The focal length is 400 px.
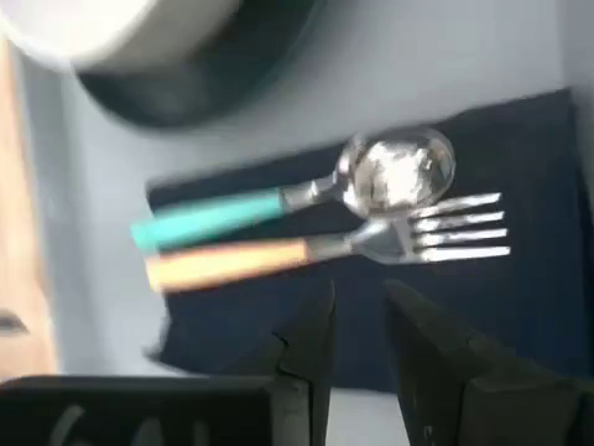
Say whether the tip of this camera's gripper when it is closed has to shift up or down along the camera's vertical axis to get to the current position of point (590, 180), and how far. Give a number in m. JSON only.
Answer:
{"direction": "up", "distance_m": 0.033}

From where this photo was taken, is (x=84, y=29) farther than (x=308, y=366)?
Yes

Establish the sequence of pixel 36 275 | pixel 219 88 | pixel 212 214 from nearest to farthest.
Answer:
pixel 219 88 → pixel 212 214 → pixel 36 275

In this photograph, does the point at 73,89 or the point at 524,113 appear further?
the point at 73,89

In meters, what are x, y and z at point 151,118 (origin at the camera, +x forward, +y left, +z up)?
(0.211, 0.075, 0.054)

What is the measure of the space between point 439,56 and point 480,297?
10.0 cm

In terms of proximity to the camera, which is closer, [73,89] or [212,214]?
[212,214]

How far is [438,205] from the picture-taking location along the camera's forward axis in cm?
15.7

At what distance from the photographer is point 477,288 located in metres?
0.151

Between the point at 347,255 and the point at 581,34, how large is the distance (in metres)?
0.122

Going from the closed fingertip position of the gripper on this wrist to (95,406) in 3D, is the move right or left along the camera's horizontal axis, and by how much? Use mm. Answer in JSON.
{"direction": "left", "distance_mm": 34}

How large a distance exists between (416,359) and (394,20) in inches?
5.95

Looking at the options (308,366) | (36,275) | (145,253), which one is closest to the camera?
(308,366)

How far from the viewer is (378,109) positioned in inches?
7.08

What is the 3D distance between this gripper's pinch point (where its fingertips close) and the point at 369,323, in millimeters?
75

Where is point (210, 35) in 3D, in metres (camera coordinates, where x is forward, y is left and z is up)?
(0.198, 0.042, 0.091)

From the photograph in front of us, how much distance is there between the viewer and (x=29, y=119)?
11.17 inches

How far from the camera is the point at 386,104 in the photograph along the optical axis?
0.178 metres

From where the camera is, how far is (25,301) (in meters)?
0.345

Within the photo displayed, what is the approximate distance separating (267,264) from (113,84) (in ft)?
0.431

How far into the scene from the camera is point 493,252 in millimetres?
146

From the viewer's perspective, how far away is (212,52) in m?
0.202

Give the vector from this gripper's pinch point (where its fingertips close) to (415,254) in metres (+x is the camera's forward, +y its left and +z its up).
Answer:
(0.055, -0.032, 0.006)

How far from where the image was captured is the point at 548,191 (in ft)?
0.434

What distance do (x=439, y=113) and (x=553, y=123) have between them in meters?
0.045

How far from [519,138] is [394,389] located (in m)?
0.114

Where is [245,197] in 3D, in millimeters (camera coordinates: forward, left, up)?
(211, 26, 13)
